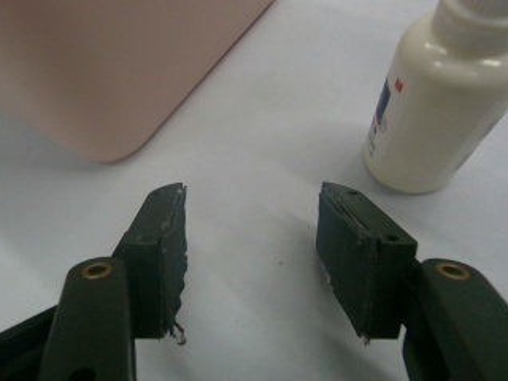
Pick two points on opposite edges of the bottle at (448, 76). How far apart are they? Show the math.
Physical size: about 3.2 cm
Edges: (402, 37), (499, 119)
Size in pixels = sqrt((499 - 402)^2 + (119 - 37)^2) = 127 px
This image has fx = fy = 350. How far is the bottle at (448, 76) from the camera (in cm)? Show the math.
Distance = focal length * physical size / size in pixels = 350 * 3.2 / 127 = 8.8 cm
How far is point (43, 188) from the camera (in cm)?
14.7
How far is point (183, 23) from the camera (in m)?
0.130
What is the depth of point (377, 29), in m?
0.161
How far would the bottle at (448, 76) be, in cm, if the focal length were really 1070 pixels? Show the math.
Distance = focal length * physical size / size in pixels = 1070 * 3.2 / 127 = 27.0 cm
